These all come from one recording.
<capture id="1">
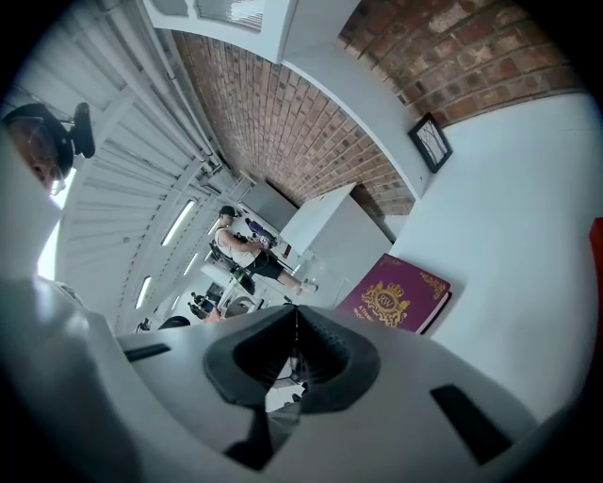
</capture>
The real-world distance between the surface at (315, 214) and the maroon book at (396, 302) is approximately 998 millimetres.
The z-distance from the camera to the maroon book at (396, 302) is 207 millimetres.
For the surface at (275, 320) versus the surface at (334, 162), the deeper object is the surface at (334, 162).
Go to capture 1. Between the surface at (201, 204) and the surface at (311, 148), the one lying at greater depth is the surface at (201, 204).
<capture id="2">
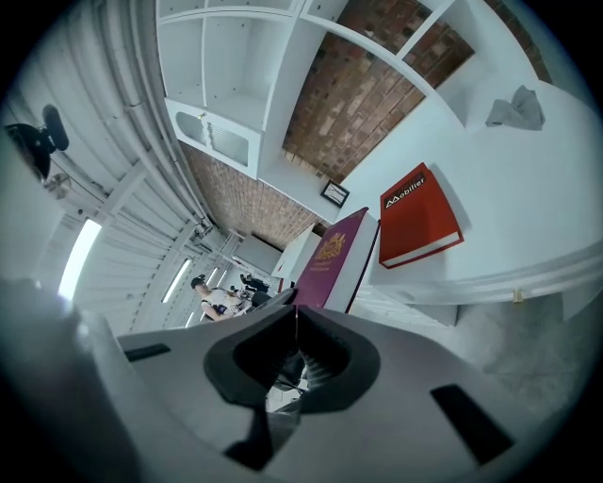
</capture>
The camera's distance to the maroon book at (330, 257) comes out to 262 millimetres.
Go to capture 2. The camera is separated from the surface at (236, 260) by 2842 millimetres.
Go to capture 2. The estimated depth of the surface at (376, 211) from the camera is 470 millimetres.
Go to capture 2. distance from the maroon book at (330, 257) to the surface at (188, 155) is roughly 2054 millimetres
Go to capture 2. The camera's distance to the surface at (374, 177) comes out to 619 millimetres.
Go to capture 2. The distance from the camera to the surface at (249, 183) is 1377 millimetres.
